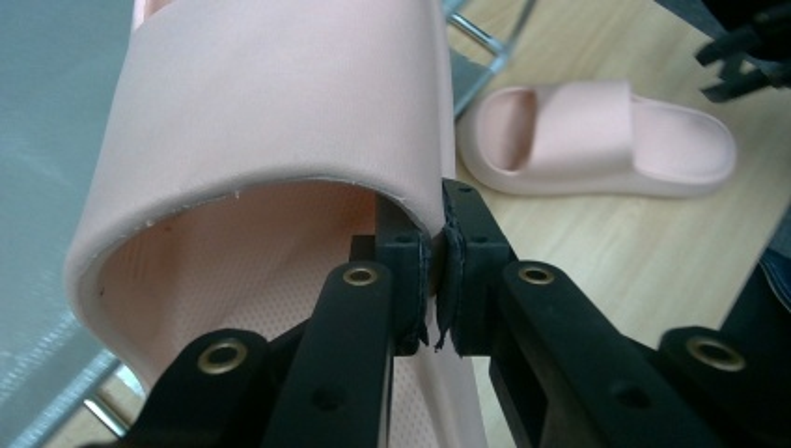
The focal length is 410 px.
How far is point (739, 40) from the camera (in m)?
0.340
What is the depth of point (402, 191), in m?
0.091
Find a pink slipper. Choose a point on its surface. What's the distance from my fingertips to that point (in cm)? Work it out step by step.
Where the fingertips would meet: at (413, 206), depth ≈ 10.8 cm
Pink slipper: at (569, 139), depth ≈ 32.9 cm
Ahead = object depth − fingertip depth = 32.9 − 10.8 = 22.1 cm
Right of the fingertips ≈ 13.7 cm
Down from the fingertips ≈ -6.5 cm
Total distance = √(ahead² + right² + down²) = √(22.1² + 13.7² + (-6.5)²) = 26.8 cm
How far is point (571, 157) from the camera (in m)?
0.333
